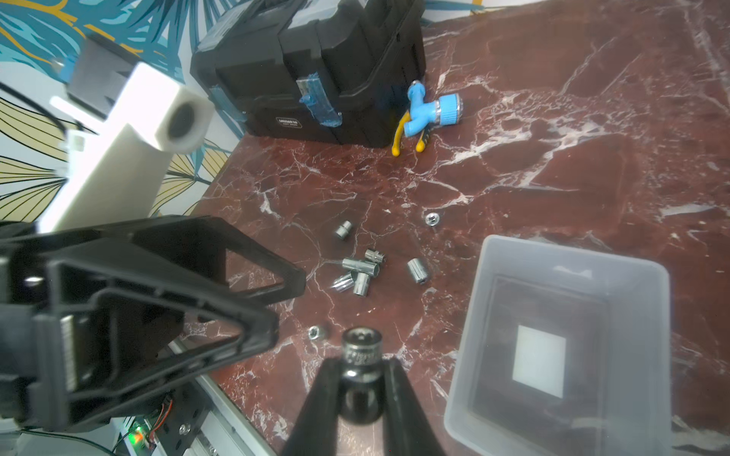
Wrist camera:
is the white label near <539, 361> behind the storage box near <569, 252> depth-wise
Write 1 for yes and 0 for no.

1

Is the spot at <511, 31> nearer than 26 centimeters to the camera or not? Write 1 for yes and 0 for no.

0

Compare the spot at <318, 117> with the spot at <564, 269>: which one is closer to the camera?

The spot at <564, 269>

What's the camera depth reading for the spot at <350, 409>? Report lengths in centimetres.

7.2 centimeters

Which object, the spot at <521, 309> or the spot at <382, 210>, has more distance to the camera?

The spot at <382, 210>

Along the viewing direction, how far away is the spot at <656, 153>? Report lengths in centimetres.

26.0 centimeters

